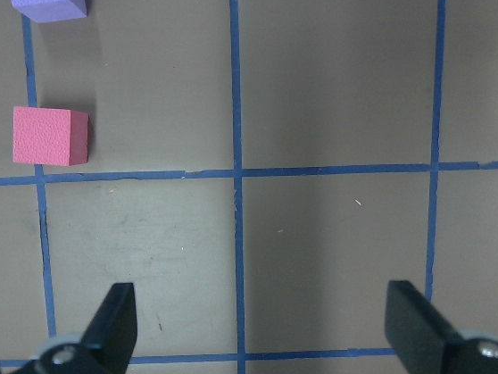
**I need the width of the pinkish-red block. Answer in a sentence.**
That'd be about 3.0 in.

